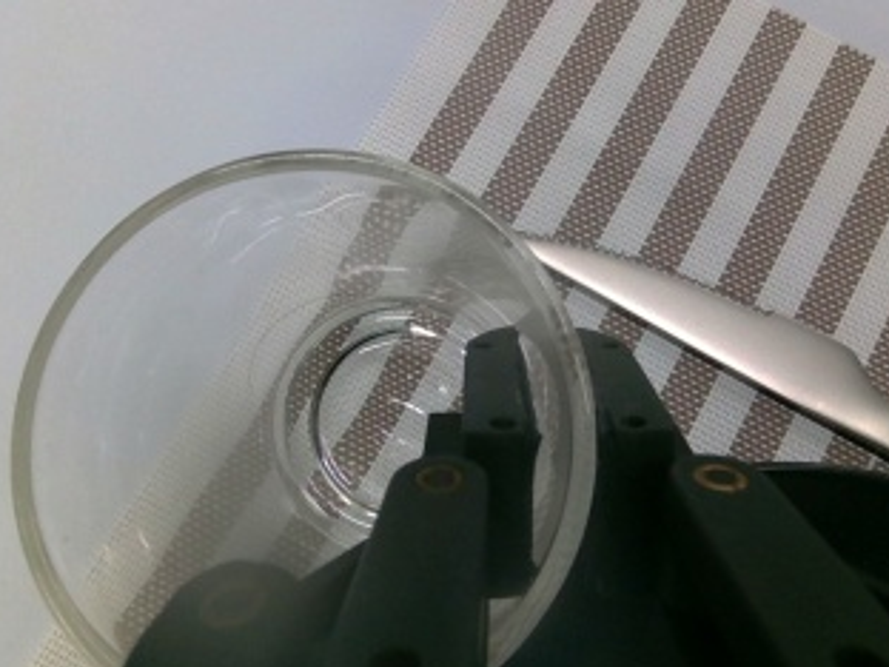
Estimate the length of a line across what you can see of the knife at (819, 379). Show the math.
Real size ≈ 2.1 cm
Edges: (803, 411), (839, 343)
Apparent size = √((839 - 803)² + (411 - 343)²) = 77 px
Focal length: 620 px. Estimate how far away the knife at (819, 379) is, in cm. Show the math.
Depth = focal length × real size / apparent size = 620 × 2.1 / 77 = 16.9 cm
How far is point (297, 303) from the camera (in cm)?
17.5
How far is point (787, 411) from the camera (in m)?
0.166
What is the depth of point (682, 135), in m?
0.177
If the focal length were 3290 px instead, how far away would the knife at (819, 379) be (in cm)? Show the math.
Depth = focal length × real size / apparent size = 3290 × 2.1 / 77 = 89.7 cm
